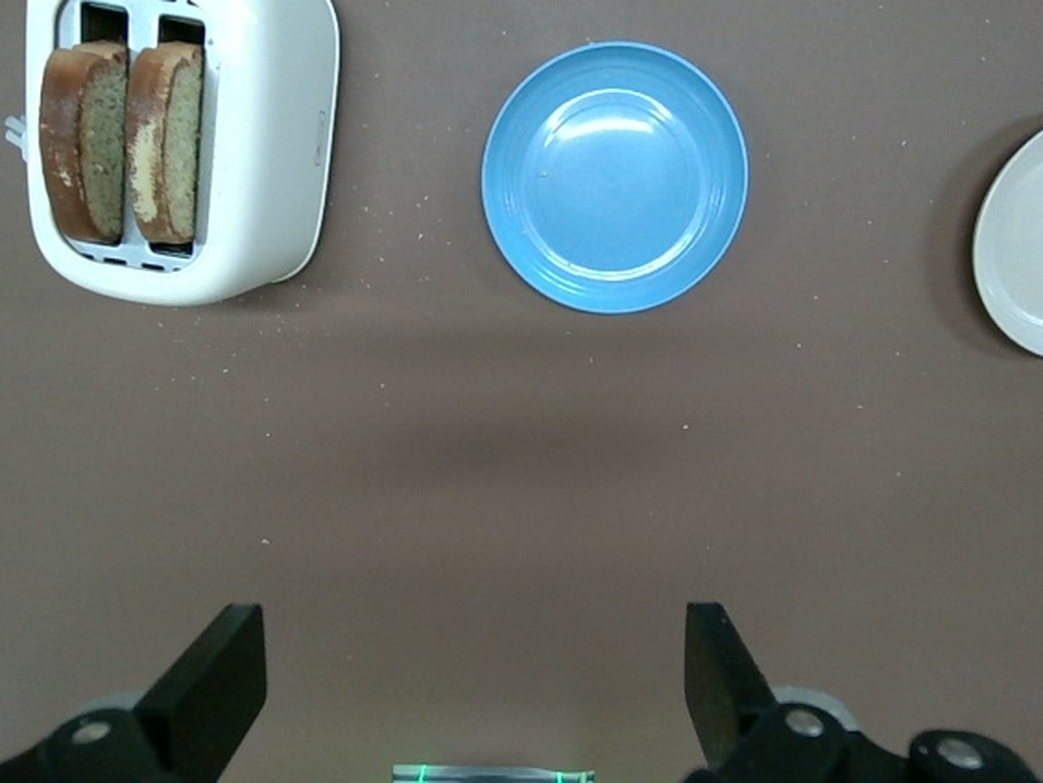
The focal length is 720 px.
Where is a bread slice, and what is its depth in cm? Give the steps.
Pixel: (170, 71)
Opposite edges: (158, 243), (167, 43)
Span in the image = √((167 - 158)² + (243 - 43)²) = 200 px
True span ≈ 10.2 cm
Distance = focal length · true span / span in the image = 720 · 10.2 / 200 = 36.7 cm
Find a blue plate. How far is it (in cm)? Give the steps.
Pixel: (617, 150)
Opposite edges: (614, 43), (614, 313)
Span in the image = 313 - 43 = 270 px
True span ≈ 19.7 cm
Distance = focal length · true span / span in the image = 720 · 19.7 / 270 = 52.5 cm
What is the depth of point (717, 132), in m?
0.53
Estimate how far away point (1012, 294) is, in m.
0.56
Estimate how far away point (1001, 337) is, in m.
0.58
